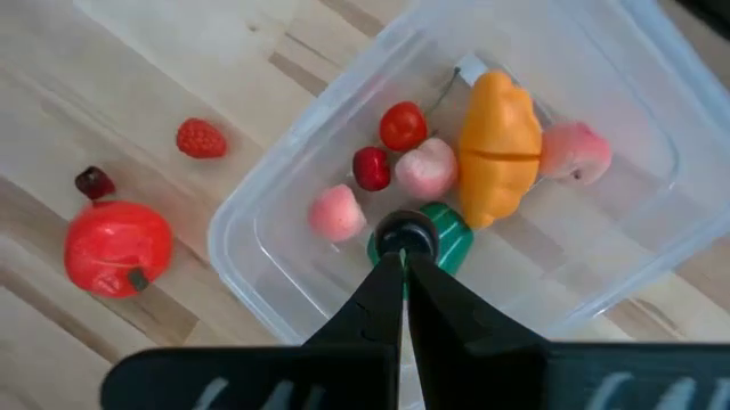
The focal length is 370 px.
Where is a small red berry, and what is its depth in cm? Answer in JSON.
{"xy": [201, 141], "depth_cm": 21.4}
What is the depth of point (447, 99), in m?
0.20
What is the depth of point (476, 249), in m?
0.22
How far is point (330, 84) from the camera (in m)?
0.21
